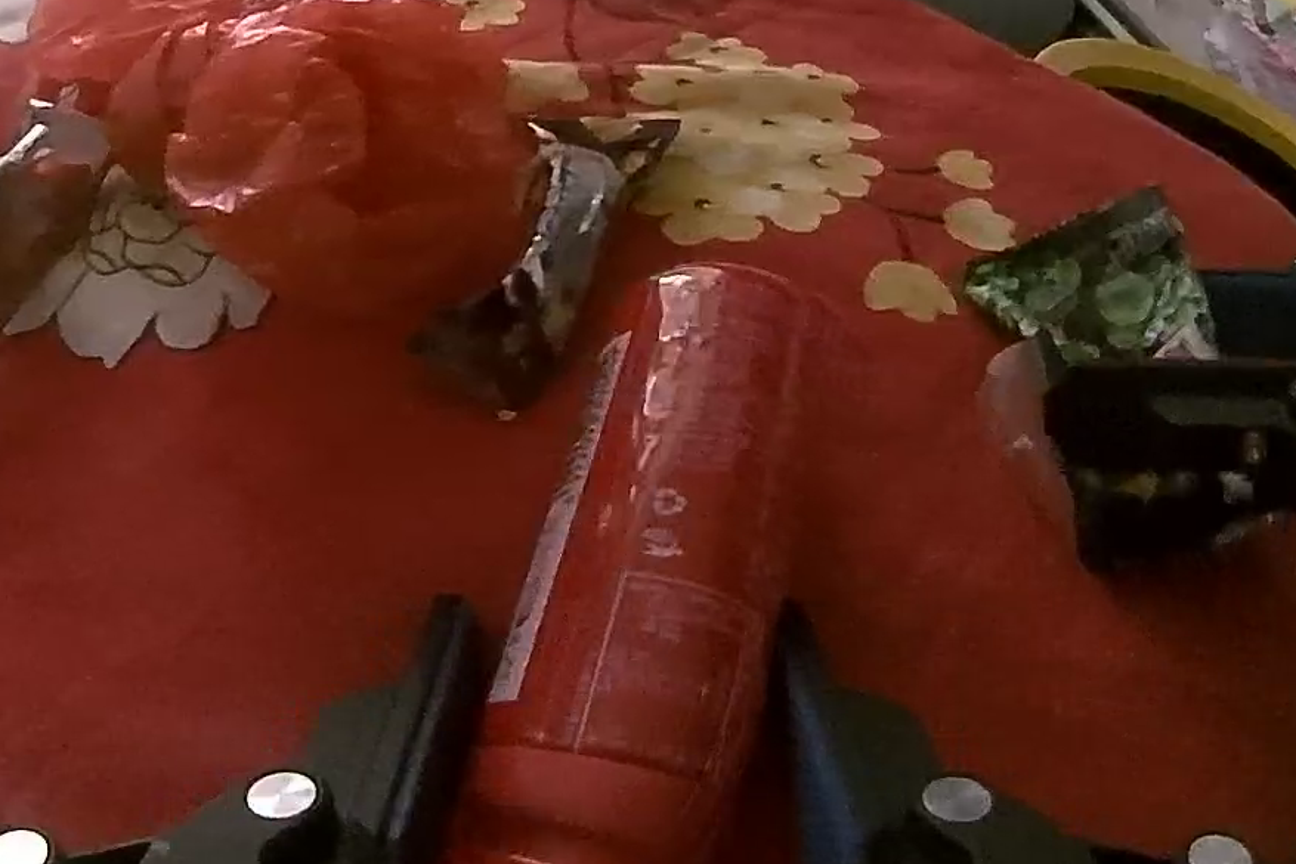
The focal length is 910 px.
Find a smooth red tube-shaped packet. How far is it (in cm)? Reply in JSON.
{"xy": [630, 674], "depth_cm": 9.4}
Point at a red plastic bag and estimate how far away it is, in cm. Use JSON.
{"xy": [334, 135], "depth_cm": 12.5}
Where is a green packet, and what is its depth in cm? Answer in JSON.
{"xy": [1107, 281], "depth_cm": 15.8}
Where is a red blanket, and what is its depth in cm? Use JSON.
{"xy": [80, 528], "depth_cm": 12.1}
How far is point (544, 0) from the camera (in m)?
0.236
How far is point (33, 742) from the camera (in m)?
0.099
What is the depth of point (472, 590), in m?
0.124
